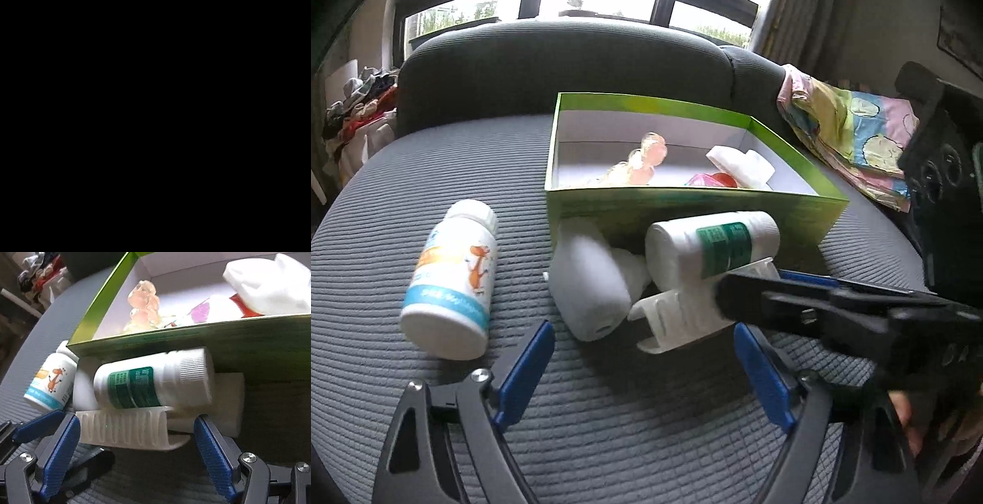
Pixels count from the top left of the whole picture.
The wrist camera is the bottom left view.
measured depth of the ribbed white clip at (122, 430) - 5 inches
range to the surface at (98, 324) - 9 inches
the surface at (60, 390) z-depth - 9 inches
the surface at (150, 402) range from camera - 5 inches
the surface at (288, 429)/the surface at (117, 296) closer to camera - the surface at (288, 429)
lens-to-surface at (11, 317) distance - 42 inches
3D dist the surface at (288, 429) to the ribbed white clip at (122, 430) - 4 inches
3D dist the surface at (150, 402) to the surface at (109, 292) - 7 inches
